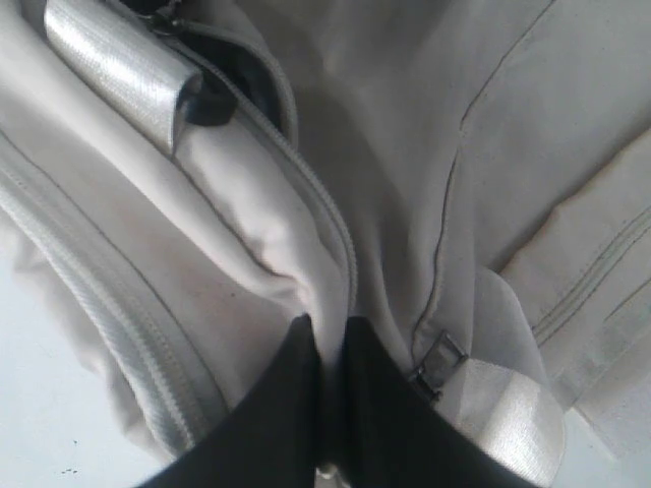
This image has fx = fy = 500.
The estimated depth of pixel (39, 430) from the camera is 31 cm.
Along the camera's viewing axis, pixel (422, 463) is 6 cm out.
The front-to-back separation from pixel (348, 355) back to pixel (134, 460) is 20 cm.
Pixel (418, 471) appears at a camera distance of 6 cm.
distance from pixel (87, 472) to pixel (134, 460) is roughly 3 cm
